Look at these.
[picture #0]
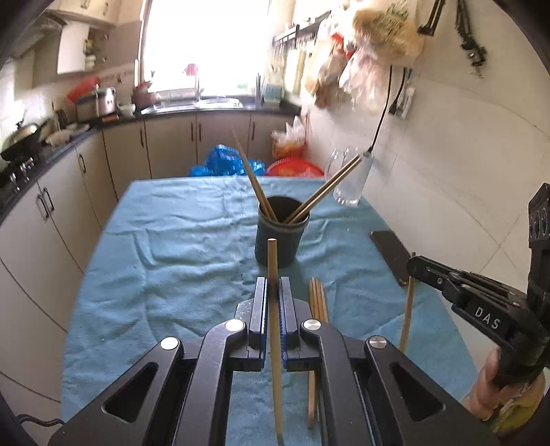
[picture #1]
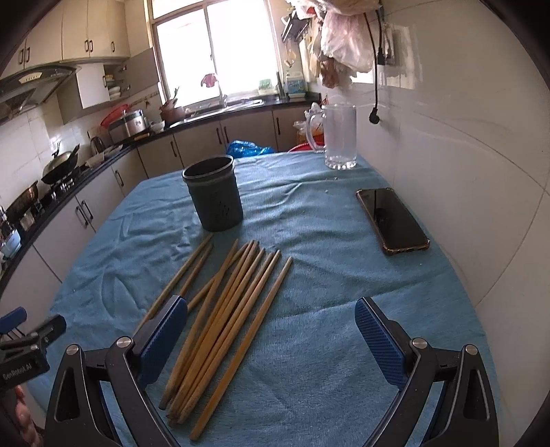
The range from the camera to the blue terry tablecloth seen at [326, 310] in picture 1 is 20.8 centimeters.
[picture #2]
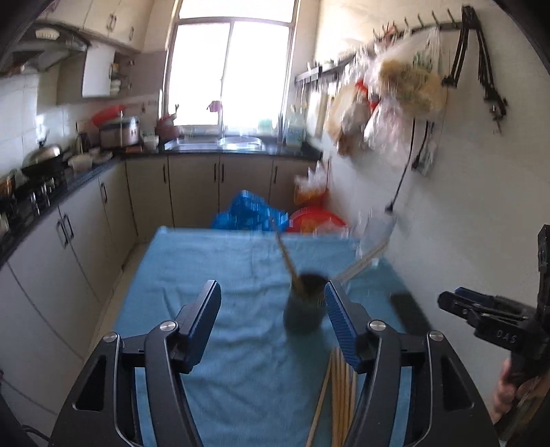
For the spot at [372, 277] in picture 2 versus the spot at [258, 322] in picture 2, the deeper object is the spot at [372, 277] in picture 2.
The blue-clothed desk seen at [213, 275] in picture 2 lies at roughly 46.5 centimeters from the camera.
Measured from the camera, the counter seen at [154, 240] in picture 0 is 36.7 centimeters away.
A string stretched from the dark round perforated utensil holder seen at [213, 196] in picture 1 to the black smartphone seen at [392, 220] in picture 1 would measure 27.3 centimeters.
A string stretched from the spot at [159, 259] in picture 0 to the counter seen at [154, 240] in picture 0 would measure 5.1 centimeters.
